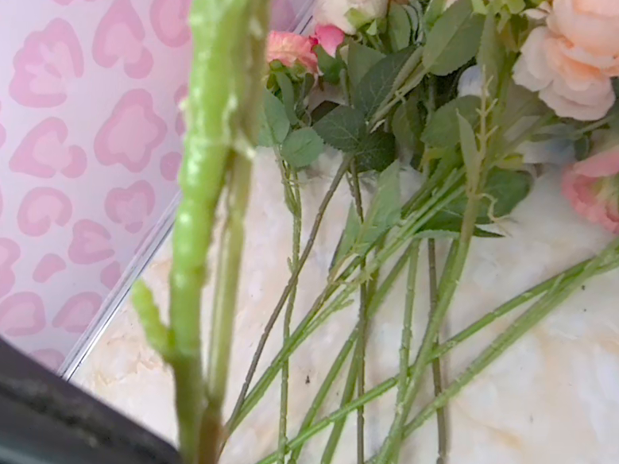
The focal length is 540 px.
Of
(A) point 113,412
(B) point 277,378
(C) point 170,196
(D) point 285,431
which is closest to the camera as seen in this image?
(A) point 113,412

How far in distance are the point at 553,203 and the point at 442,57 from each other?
0.11m

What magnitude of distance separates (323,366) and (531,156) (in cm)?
18.4

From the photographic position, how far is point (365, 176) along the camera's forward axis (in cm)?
44.8

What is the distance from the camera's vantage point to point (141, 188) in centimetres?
60.9

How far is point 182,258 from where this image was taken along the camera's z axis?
80mm

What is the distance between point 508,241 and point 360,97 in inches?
5.44

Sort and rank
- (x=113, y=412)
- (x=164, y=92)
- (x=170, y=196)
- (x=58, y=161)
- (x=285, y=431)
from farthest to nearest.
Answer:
(x=170, y=196)
(x=164, y=92)
(x=58, y=161)
(x=285, y=431)
(x=113, y=412)

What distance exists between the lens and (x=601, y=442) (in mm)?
309

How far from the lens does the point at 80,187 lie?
55.6 cm

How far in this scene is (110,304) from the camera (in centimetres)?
61.0

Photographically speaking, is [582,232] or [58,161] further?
[58,161]

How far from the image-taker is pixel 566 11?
30.3cm

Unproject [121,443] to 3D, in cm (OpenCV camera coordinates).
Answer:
(-2.4, 2.6, 6.6)

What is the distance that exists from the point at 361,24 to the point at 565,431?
30.7 cm

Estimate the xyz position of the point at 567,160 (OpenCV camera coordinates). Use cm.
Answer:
(14.6, -4.0, 35.9)

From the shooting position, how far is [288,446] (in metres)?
0.37

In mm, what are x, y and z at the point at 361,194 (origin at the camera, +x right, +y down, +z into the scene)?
(36, -28, 445)

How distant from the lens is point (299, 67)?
0.49 metres

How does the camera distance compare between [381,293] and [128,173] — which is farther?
[128,173]

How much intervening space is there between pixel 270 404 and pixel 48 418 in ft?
1.17

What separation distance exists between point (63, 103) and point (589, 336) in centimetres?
47.1

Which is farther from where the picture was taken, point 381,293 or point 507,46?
point 381,293
